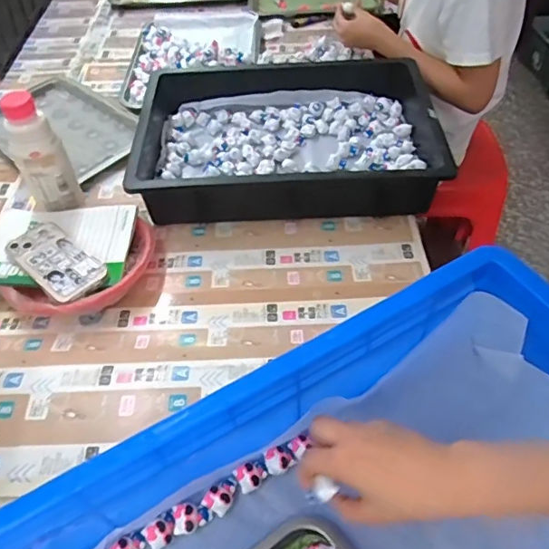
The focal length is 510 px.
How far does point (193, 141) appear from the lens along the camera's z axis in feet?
2.852

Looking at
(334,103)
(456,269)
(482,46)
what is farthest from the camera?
(334,103)

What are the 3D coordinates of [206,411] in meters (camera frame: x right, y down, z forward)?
(-0.053, 0.107, 0.398)

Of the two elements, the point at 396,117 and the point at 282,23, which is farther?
the point at 282,23

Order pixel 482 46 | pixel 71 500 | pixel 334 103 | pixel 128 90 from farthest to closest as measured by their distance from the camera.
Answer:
1. pixel 128 90
2. pixel 334 103
3. pixel 482 46
4. pixel 71 500

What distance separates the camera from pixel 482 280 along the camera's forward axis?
1.636 feet

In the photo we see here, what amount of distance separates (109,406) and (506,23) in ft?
2.707

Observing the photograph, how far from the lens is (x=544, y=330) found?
1.497 feet

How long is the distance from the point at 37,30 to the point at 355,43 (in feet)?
2.393

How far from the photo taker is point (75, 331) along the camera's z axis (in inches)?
25.15

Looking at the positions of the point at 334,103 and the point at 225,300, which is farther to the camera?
the point at 334,103

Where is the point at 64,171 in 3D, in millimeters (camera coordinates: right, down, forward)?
(-292, -143, 714)

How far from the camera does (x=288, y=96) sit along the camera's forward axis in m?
0.895

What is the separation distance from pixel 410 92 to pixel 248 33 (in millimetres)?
405

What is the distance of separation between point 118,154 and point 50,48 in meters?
0.441

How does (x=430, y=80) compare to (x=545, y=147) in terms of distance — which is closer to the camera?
(x=430, y=80)

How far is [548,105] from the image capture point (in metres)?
1.963

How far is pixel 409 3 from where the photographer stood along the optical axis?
0.953 meters

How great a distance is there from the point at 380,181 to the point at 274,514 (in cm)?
43.0

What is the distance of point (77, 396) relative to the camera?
561 millimetres

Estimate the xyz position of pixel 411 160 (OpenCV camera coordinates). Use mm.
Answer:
(203, -168, 764)

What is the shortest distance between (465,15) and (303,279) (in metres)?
0.500

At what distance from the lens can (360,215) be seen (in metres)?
0.750
